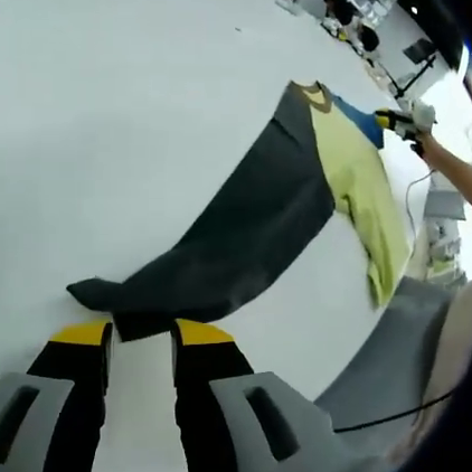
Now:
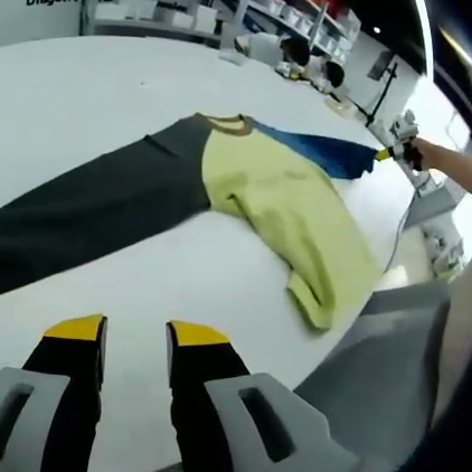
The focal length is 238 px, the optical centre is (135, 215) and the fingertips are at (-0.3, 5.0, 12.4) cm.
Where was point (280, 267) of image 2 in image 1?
[364, 257]
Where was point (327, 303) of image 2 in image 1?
[386, 287]
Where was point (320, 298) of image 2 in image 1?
[383, 283]
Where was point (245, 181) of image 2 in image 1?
[353, 180]
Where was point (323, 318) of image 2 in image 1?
[383, 298]
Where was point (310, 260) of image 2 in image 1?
[381, 251]
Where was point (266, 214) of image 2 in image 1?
[364, 211]
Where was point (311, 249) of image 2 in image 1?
[382, 242]
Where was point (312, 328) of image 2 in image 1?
[376, 306]
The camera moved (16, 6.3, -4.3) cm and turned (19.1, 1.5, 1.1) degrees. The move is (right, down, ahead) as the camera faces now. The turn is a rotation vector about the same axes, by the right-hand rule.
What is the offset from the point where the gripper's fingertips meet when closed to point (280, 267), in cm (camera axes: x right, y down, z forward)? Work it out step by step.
In image 1: (364, 257)
Lens distortion: too large to triangulate
Depth by eye ≈ 24.1 cm
Right of the camera ≈ 17.3 cm
Down from the camera ≈ 6.2 cm
Offset = (right, down, depth) − fingertips = (17.3, 6.2, 24.1) − (-0.3, 5.0, 12.4) = (17.6, 1.2, 11.7) cm
If I closed now, would that point be between the fingertips? no
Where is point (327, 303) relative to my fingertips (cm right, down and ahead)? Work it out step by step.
In image 1: (386, 287)
Lens distortion: too large to triangulate
Depth by eye ≈ 19.6 cm
Right of the camera ≈ 22.4 cm
Down from the camera ≈ 10.3 cm
Offset = (right, down, depth) − fingertips = (22.4, 10.3, 19.6) − (-0.3, 5.0, 12.4) = (22.7, 5.3, 7.2) cm
If I closed now, would that point be between the fingertips? no
